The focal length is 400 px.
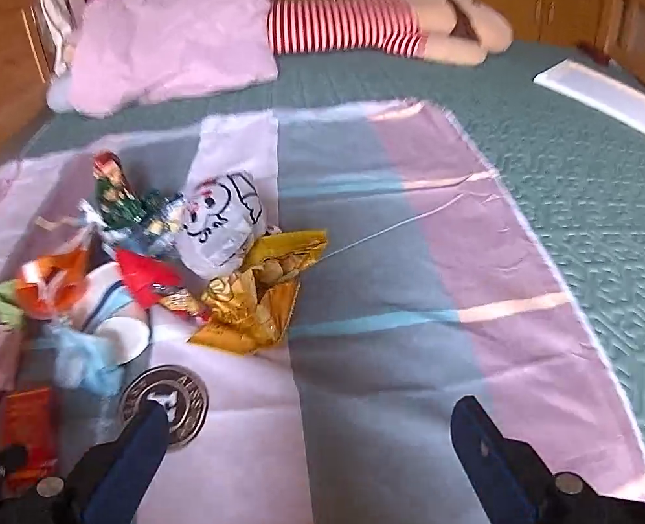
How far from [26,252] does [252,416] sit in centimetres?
41.1

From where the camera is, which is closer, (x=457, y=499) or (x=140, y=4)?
(x=457, y=499)

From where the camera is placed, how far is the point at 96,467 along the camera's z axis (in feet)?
0.243

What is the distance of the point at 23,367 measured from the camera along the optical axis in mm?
314

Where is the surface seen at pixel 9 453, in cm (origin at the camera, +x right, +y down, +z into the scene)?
(-21.5, 12.5, 18.6)

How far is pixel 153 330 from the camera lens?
344 mm

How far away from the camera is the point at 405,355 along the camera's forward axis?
0.319 m

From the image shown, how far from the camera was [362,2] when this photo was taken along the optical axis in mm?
918

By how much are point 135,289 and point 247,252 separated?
0.334ft

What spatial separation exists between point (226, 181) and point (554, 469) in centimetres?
35.7

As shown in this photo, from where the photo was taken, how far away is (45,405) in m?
0.264

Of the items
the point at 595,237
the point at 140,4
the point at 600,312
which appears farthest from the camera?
the point at 140,4

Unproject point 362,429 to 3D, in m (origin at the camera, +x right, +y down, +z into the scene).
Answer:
(0.030, 0.123, 0.275)

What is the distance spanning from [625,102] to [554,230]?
791 millimetres

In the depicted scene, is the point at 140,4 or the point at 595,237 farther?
the point at 140,4

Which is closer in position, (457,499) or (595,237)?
(457,499)

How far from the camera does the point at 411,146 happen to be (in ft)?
1.815

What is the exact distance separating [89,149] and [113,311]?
48.3cm

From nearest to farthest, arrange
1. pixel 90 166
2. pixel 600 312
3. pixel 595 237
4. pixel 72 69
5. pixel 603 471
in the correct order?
pixel 603 471 → pixel 600 312 → pixel 595 237 → pixel 90 166 → pixel 72 69

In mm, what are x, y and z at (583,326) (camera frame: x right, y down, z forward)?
(257, 57, 329)

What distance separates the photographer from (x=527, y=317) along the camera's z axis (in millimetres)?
340

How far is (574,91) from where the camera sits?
0.809 metres

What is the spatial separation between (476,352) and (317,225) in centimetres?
21.6
